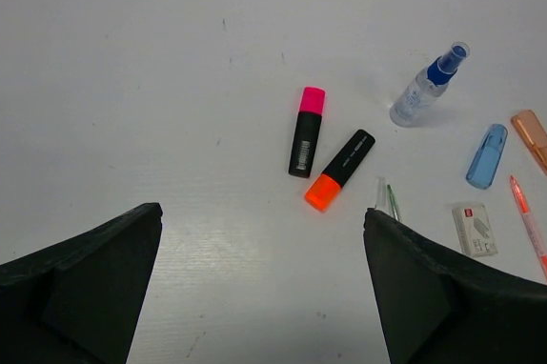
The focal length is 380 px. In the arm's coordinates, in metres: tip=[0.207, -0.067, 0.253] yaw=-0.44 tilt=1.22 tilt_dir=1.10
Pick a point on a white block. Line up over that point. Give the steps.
White block: at (475, 230)
Spot straight below the gripper: (247, 267)
Offset right in the image ≈ 0.237 m
Offset up in the image ≈ 0.041 m
Image right, in the arm's axes = (cos(yaw), sin(yaw)) = (cos(-0.44), sin(-0.44)) = (0.905, -0.426)
Image up, in the arm's axes = (-sin(yaw), cos(yaw)) = (0.426, 0.905)
Move = offset right × image right + offset up × image up = 0.237 × (0.905, -0.426) + 0.041 × (0.426, 0.905) = (0.232, -0.064) m
Goal = tip + move = (0.207, -0.067) + (0.232, -0.064) = (0.439, -0.131) m
Length of the move = √(0.232² + (-0.064)²) = 0.241 m
Lined up before the move (within 0.02 m)? 0.241 ≥ 0.02, so no
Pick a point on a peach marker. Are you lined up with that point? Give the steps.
Peach marker: at (537, 141)
Spot straight below the gripper: (247, 267)
Offset right in the image ≈ 0.331 m
Offset up in the image ≈ 0.147 m
Image right, in the arm's axes = (cos(yaw), sin(yaw)) = (cos(-0.44), sin(-0.44)) = (0.905, -0.426)
Image up, in the arm's axes = (-sin(yaw), cos(yaw)) = (0.426, 0.905)
Move = offset right × image right + offset up × image up = 0.331 × (0.905, -0.426) + 0.147 × (0.426, 0.905) = (0.362, -0.008) m
Goal = tip + move = (0.207, -0.067) + (0.362, -0.008) = (0.569, -0.075) m
Length of the move = √(0.362² + (-0.008)²) = 0.362 m
Lined up (within 0.02 m)? 0.362 ≥ 0.02, so no
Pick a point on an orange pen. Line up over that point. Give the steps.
Orange pen: at (533, 234)
Spot straight below the gripper: (247, 267)
Offset right in the image ≈ 0.312 m
Offset up in the image ≈ 0.039 m
Image right, in the arm's axes = (cos(yaw), sin(yaw)) = (cos(-0.44), sin(-0.44)) = (0.905, -0.426)
Image up, in the arm's axes = (-sin(yaw), cos(yaw)) = (0.426, 0.905)
Move = offset right × image right + offset up × image up = 0.312 × (0.905, -0.426) + 0.039 × (0.426, 0.905) = (0.299, -0.098) m
Goal = tip + move = (0.207, -0.067) + (0.299, -0.098) = (0.506, -0.165) m
Length of the move = √(0.299² + (-0.098)²) = 0.315 m
Lined up before the move (within 0.02 m)? 0.315 ≥ 0.02, so no
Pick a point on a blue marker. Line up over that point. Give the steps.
Blue marker: at (486, 155)
Spot straight below the gripper: (247, 267)
Offset right in the image ≈ 0.265 m
Offset up in the image ≈ 0.126 m
Image right, in the arm's axes = (cos(yaw), sin(yaw)) = (cos(-0.44), sin(-0.44)) = (0.905, -0.426)
Image up, in the arm's axes = (-sin(yaw), cos(yaw)) = (0.426, 0.905)
Move = offset right × image right + offset up × image up = 0.265 × (0.905, -0.426) + 0.126 × (0.426, 0.905) = (0.294, 0.001) m
Goal = tip + move = (0.207, -0.067) + (0.294, 0.001) = (0.501, -0.066) m
Length of the move = √(0.294² + 0.001²) = 0.294 m
Lined up before the move (within 0.02 m)? 0.294 ≥ 0.02, so no
